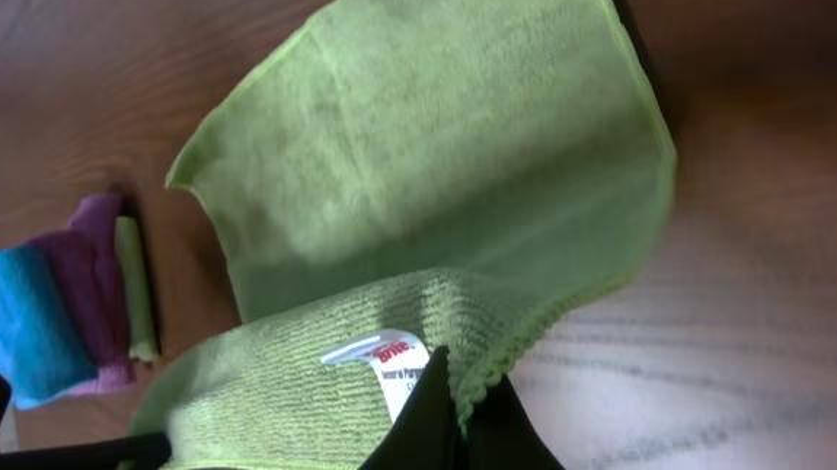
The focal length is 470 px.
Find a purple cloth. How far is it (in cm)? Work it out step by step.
Position in the image: (63, 245)
Edge pixels: (60, 231), (103, 392)
Size in pixels = √((103 − 60)² + (392 − 231)²) = 167 px
Actual size ≈ 14.4 cm
Distance = focal length × actual size ÷ size in pixels = 470 × 14.4 ÷ 167 = 40.5 cm
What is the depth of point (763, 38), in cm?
15.6
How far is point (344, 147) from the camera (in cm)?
26.4
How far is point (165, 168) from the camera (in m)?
0.390
